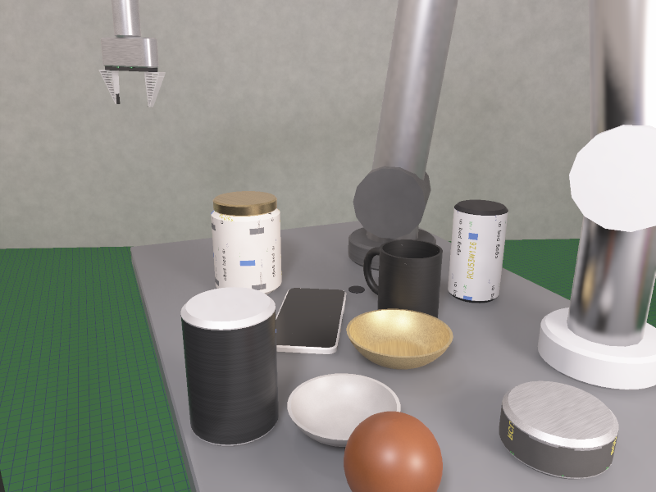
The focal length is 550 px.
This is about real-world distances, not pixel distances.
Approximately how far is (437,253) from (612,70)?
10.31 inches

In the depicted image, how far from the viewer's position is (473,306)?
2.286 feet

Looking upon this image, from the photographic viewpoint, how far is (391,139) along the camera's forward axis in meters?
0.78

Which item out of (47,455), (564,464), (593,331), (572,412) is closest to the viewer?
(564,464)

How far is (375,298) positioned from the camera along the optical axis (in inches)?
28.25

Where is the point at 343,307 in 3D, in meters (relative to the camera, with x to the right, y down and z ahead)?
(0.020, 0.076, 0.675)

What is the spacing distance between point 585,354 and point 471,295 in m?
0.20

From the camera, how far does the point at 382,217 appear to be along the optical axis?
2.615 ft

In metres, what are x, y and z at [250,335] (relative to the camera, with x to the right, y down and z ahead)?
(-0.058, 0.067, 0.411)

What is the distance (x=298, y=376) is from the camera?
538 mm

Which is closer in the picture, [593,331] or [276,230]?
[593,331]

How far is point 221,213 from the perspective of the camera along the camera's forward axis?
2.263ft

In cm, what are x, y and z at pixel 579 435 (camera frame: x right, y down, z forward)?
(18.2, 13.8, 39.9)

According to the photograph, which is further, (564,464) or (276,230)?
(276,230)

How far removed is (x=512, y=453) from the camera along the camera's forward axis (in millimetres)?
424

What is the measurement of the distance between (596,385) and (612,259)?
0.12 metres

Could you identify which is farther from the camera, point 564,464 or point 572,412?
point 572,412

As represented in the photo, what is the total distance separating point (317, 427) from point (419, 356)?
12.2 centimetres

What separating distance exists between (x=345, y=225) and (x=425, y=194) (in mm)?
273

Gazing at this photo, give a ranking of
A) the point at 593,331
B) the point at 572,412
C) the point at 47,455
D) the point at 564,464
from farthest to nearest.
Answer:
the point at 47,455 > the point at 593,331 > the point at 572,412 > the point at 564,464

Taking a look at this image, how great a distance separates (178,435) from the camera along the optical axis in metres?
0.48

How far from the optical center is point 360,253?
82.3cm

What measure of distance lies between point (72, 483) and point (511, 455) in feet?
5.22
